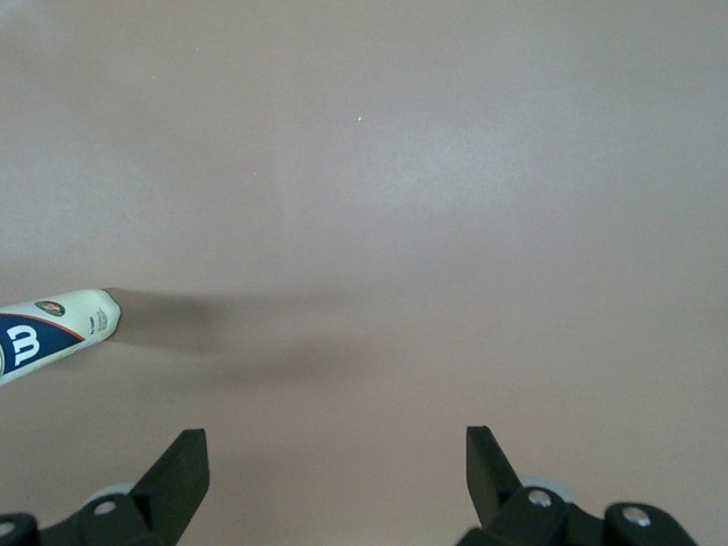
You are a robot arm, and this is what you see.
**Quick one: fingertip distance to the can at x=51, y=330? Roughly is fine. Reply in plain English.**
The distance separating the can at x=51, y=330 from the fingertips is 44 centimeters.

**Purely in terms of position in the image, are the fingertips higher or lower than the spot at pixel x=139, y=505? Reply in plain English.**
The fingertips are higher in the image.

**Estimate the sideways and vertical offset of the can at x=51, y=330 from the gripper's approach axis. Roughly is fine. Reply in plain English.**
To line the gripper up with the can at x=51, y=330 in its own frame, it should move 32 centimeters left and 3 centimeters down.

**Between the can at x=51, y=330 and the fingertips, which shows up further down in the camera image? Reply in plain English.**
In the camera image, the fingertips appear further down.

